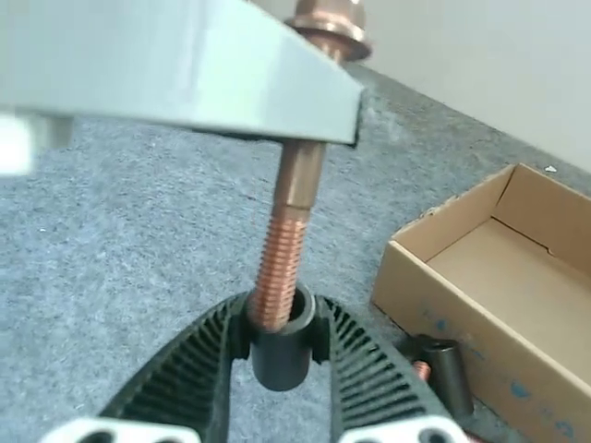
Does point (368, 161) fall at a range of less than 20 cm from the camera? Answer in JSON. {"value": false}
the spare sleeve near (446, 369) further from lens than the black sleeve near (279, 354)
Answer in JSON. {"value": true}
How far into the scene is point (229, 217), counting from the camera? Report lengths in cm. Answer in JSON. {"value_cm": 31.4}
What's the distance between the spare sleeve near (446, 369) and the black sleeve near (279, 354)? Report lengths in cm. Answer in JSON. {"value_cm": 12.6}
